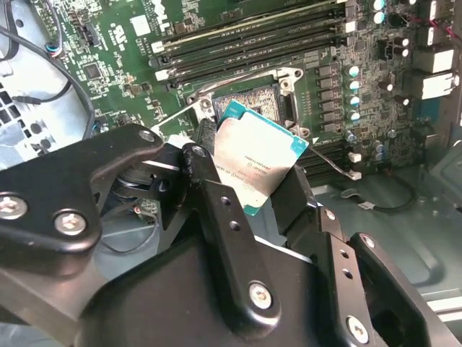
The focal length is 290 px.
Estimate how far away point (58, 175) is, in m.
0.070
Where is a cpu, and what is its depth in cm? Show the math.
Location: (256, 155)
Edges: (217, 130), (281, 181)
Size in the image = √((281 − 217)² + (181 − 130)²) = 82 px
Physical size ≈ 4.1 cm
Depth = focal length × physical size ÷ size in the image = 290 × 4.1 ÷ 82 = 14.5 cm
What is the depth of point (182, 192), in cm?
10.5
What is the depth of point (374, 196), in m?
0.271
